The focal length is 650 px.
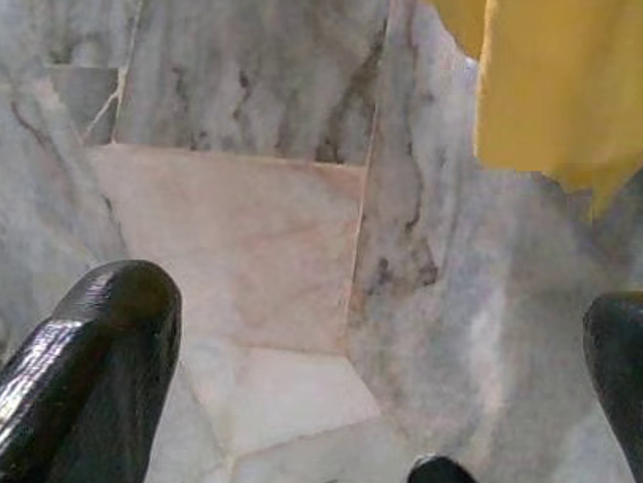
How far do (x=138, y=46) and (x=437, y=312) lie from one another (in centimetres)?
46.4

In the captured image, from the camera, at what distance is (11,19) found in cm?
81.2

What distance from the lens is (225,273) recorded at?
70.5cm

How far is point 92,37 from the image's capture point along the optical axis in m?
0.783

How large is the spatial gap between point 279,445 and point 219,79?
0.411 m

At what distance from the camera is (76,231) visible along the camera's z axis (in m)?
0.748

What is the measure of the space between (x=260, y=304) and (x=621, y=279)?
14.64 inches

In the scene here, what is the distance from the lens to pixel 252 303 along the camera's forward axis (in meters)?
0.695

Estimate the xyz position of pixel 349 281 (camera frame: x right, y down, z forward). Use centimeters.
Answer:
(2.9, 4.3, 67.7)

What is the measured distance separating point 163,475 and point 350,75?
48.2 cm

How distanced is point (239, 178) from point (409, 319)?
0.242 m

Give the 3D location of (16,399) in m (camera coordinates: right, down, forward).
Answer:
(-0.030, 0.016, 0.063)

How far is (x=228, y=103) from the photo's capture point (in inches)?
28.83

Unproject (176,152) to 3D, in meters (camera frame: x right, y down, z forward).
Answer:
(-0.164, -0.100, 0.737)

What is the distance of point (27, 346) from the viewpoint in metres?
0.071

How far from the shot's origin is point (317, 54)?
0.719m

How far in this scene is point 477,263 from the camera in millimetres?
654

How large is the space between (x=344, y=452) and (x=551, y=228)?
0.313 m
